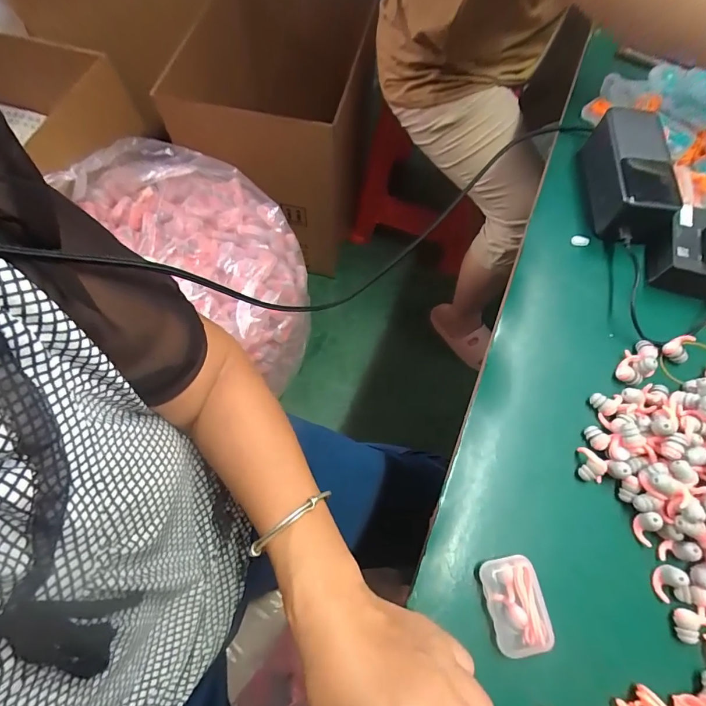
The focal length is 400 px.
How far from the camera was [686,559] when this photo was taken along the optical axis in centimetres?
27.7

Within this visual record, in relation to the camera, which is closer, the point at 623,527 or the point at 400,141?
the point at 623,527

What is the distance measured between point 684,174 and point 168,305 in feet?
1.579

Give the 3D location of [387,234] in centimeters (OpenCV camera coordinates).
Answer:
(9.6, -32.9, 111.8)

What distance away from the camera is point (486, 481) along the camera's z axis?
30.7 centimetres

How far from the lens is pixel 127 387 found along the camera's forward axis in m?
0.238

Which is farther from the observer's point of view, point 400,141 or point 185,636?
point 400,141

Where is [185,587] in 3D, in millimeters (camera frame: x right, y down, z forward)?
(-127, 178, 306)

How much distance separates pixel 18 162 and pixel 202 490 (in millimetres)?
256

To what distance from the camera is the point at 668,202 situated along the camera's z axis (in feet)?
1.146

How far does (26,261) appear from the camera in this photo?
181 mm

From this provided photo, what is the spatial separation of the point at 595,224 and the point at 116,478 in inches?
17.61

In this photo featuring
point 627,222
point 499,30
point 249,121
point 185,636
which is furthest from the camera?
point 249,121

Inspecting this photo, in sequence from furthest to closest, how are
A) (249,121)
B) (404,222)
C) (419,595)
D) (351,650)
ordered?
(404,222), (249,121), (419,595), (351,650)

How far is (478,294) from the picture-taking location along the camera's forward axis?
952 mm

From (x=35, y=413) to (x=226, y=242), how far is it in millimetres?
643

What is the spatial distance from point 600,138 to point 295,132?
562 millimetres

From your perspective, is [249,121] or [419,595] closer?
[419,595]

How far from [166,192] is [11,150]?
0.756m

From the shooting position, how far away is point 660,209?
13.66 inches

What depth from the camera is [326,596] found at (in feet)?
0.763

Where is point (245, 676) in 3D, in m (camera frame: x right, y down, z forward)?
(-0.119, 0.357, 0.443)

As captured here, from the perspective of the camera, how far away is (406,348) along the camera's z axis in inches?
43.55
